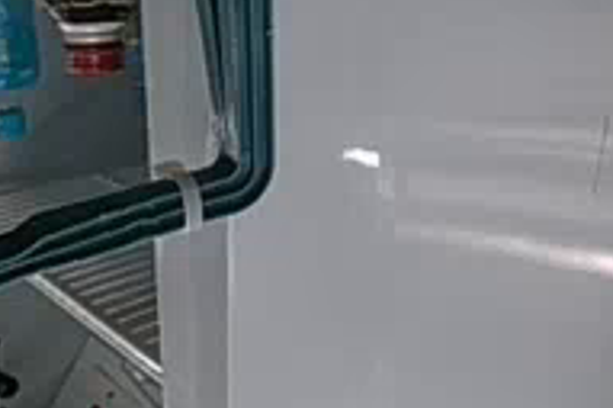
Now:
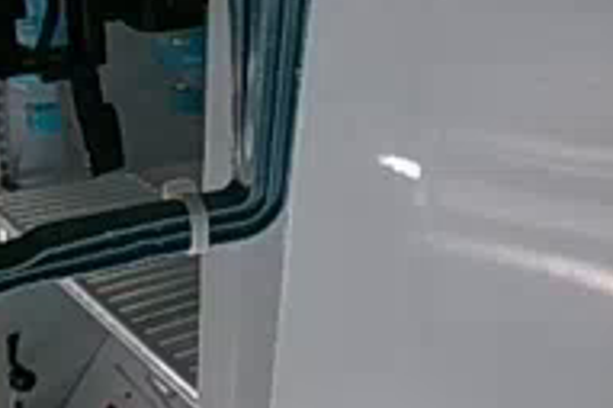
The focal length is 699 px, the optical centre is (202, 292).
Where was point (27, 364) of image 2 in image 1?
[8, 370]
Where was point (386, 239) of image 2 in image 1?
[341, 218]
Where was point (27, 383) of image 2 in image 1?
[9, 390]
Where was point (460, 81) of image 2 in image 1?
[400, 67]
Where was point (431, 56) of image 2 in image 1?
[370, 44]
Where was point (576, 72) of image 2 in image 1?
[510, 54]
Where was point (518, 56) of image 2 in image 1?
[453, 41]
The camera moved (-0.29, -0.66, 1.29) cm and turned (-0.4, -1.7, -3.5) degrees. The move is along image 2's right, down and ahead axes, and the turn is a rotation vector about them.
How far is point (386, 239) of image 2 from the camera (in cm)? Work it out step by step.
In image 1: (341, 218)
Lens distortion: small
With the camera's turn undone = (341, 218) rotated by (0.4, 1.7, 3.5) degrees = (367, 222)
Shift in x = 367 − 386 = -19 px
Pixels from centre = 367 − 202 = 165 px
Depth = (focal length × move right − pixels from centre × move ahead) ÷ shift = (699 × (-0.29) − 165 × 1.29) ÷ (-19) = (-202.71 − 212.85) ÷ (-19) = -415.56 ÷ (-19) = 21.9 cm
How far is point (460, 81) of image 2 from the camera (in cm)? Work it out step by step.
In image 1: (400, 67)
Lens distortion: small
With the camera's turn undone = (400, 67) rotated by (0.4, 1.7, 3.5) degrees = (437, 73)
Shift in x = 437 − 460 = -23 px
Pixels from centre = 437 − 202 = 235 px
Depth = (focal length × move right − pixels from centre × move ahead) ÷ shift = (699 × (-0.29) − 235 × 1.29) ÷ (-23) = (-202.71 − 303.15) ÷ (-23) = -505.86 ÷ (-23) = 22.0 cm
